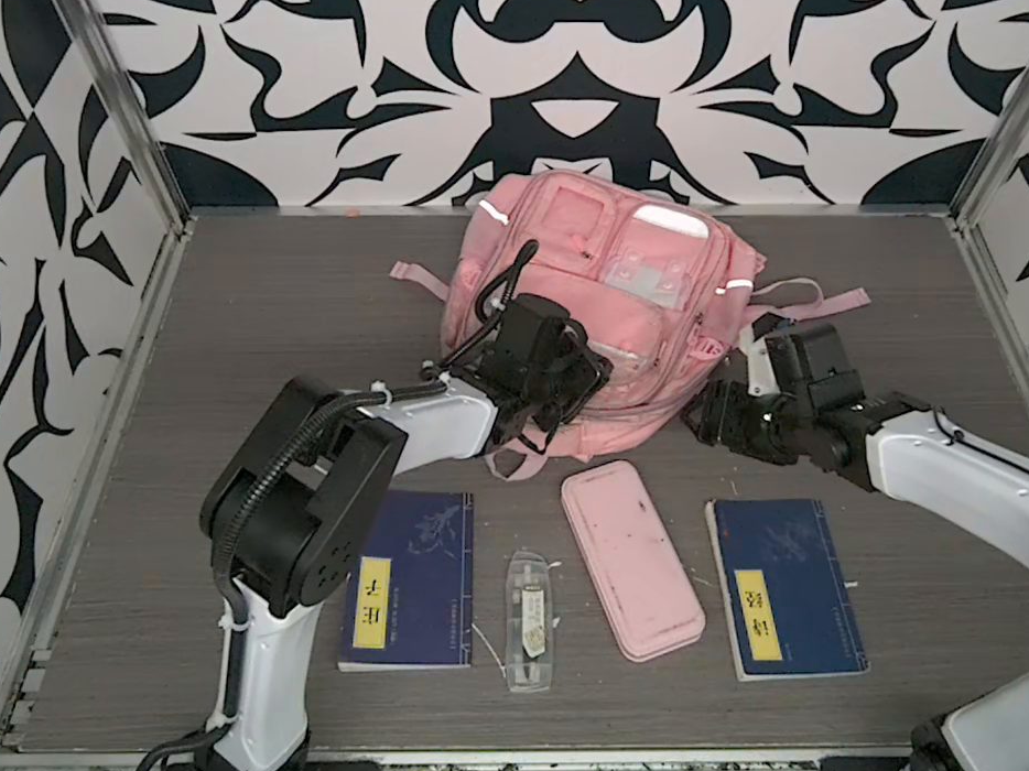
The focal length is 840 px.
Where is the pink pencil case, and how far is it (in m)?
(653, 611), 0.844 m
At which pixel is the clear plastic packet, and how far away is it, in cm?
(528, 572), 88.6 cm
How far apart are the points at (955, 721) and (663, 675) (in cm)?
27.4
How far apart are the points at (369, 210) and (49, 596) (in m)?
0.65
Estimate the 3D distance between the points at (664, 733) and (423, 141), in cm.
80.0
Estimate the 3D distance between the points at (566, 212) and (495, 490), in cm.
42.5
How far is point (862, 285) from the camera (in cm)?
114.3
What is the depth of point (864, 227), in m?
1.26
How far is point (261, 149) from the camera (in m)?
1.20
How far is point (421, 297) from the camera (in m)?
1.13
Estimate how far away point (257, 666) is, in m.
0.58
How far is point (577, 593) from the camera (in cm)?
87.9
